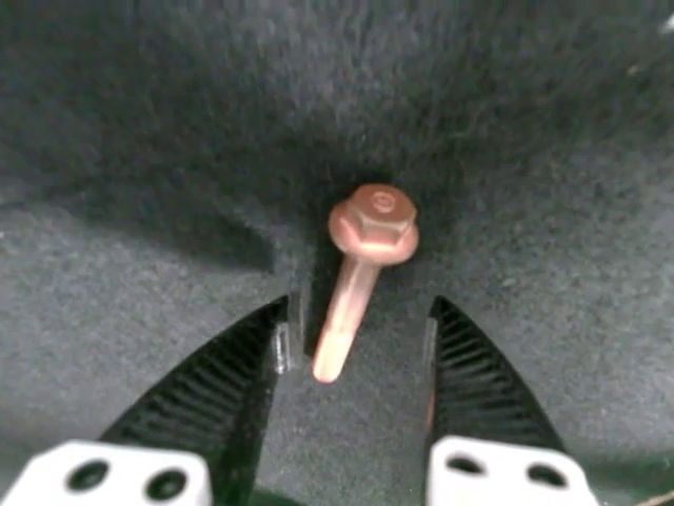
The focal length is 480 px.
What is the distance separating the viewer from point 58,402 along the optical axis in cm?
18.6

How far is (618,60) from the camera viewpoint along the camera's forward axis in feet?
0.286

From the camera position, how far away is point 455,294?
0.430 feet

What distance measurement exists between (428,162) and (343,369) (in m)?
0.082

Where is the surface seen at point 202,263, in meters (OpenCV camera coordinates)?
(-0.033, 0.004, 0.129)

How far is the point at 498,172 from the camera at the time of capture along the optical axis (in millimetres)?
104

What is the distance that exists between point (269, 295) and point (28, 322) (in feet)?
0.263

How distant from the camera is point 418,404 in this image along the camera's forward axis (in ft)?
0.558

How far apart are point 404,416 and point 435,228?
0.090 meters

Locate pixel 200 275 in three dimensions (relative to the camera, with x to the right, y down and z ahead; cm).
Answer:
(-3.5, 0.8, 13.2)

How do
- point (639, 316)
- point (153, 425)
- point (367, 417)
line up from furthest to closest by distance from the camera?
point (367, 417) → point (639, 316) → point (153, 425)

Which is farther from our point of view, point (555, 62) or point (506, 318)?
point (506, 318)

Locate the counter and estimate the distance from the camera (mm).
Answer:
(548, 158), 101 mm

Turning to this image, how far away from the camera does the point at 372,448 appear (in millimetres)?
195

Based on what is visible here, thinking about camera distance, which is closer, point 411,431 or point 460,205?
point 460,205

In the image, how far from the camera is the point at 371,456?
0.200m

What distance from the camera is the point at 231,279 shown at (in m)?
0.132
